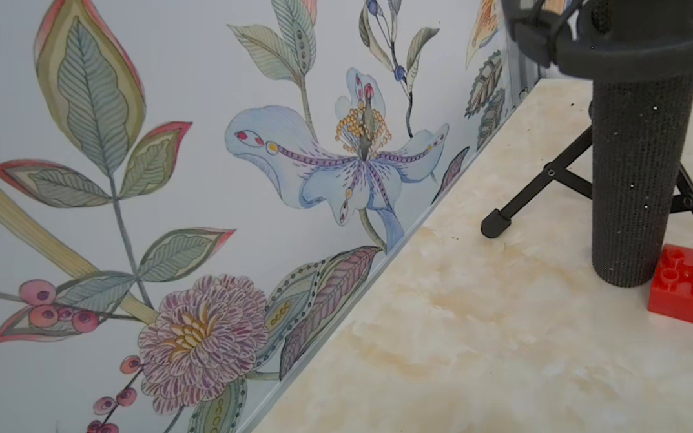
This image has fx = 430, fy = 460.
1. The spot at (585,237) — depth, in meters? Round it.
0.28
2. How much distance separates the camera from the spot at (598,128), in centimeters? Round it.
18
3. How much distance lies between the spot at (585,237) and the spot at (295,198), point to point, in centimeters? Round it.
22
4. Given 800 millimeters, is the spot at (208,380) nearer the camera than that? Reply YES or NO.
YES
